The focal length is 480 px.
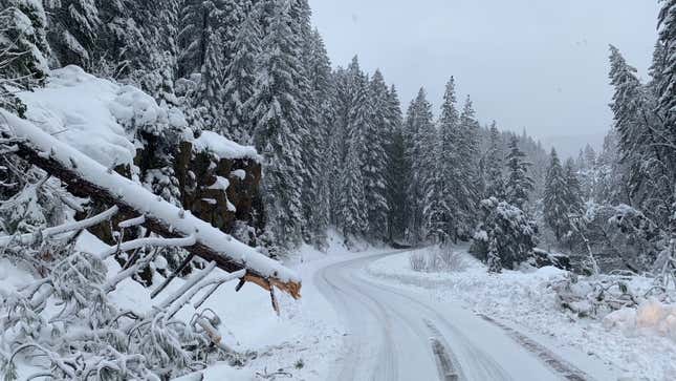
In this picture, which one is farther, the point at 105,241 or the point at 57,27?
the point at 57,27

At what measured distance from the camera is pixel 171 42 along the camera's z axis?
25625mm

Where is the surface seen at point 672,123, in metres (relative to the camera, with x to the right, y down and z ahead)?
(14.56, -2.92, 20.84)

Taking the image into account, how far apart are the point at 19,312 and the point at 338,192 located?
4804 cm

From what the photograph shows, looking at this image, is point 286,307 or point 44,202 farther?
point 286,307

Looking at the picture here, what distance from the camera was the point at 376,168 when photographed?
52531 millimetres

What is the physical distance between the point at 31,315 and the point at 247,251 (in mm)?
1821

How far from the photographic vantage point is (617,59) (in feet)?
89.8

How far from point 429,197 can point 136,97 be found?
4129 centimetres

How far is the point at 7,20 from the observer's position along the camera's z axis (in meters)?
6.04

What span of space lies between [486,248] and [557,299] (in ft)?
97.3

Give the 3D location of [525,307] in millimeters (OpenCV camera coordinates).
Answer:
(4979, 3088, 12703)

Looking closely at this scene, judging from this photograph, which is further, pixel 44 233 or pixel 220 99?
pixel 220 99

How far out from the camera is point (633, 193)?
25906 mm

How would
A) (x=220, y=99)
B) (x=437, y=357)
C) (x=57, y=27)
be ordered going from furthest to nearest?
1. (x=220, y=99)
2. (x=57, y=27)
3. (x=437, y=357)

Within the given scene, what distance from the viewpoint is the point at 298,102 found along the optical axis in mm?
32625

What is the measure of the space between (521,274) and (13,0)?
57.5ft

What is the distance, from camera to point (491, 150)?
56438 millimetres

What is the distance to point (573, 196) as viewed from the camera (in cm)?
5931

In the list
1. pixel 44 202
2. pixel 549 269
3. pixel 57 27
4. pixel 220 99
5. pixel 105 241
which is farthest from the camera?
pixel 220 99

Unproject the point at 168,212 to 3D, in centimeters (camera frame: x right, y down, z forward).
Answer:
(-159, 21, 447)

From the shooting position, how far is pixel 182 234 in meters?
4.50

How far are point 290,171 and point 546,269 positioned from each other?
51.4 ft
